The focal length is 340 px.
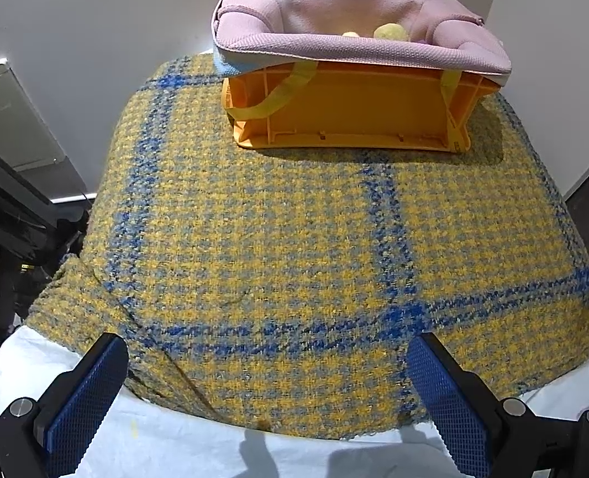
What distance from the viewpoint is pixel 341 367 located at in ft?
0.865

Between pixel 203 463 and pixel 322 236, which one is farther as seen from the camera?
pixel 322 236

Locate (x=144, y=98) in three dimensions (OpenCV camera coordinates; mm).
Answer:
(-212, -204, 424)

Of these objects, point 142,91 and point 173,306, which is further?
point 142,91

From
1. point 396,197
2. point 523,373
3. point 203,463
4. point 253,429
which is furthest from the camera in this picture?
point 396,197

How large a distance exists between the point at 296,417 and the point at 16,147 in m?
0.856

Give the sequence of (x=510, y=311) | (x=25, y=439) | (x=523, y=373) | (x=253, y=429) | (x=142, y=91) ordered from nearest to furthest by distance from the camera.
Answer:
(x=25, y=439) < (x=253, y=429) < (x=523, y=373) < (x=510, y=311) < (x=142, y=91)

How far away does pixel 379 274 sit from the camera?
0.308 m

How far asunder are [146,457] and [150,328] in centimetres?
11.9

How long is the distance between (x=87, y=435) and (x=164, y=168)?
33.3 centimetres

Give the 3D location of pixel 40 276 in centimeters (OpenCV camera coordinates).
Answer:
(-66.0, 9.9, 70.2)

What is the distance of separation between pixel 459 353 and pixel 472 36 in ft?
1.059

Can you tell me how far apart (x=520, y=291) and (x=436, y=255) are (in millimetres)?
108

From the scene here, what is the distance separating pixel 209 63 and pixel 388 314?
439 mm

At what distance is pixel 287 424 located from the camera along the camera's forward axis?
0.239 metres

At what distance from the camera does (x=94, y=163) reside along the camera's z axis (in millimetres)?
730

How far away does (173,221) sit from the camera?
1.073 feet

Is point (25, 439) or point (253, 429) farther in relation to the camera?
point (253, 429)

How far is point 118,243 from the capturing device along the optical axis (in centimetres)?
31.2

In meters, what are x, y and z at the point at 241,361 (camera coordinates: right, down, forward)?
(-0.043, 0.100, 0.264)

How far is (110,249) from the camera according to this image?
30.9cm

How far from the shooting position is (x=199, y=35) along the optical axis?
19.13 inches

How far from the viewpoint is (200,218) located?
33.1 cm
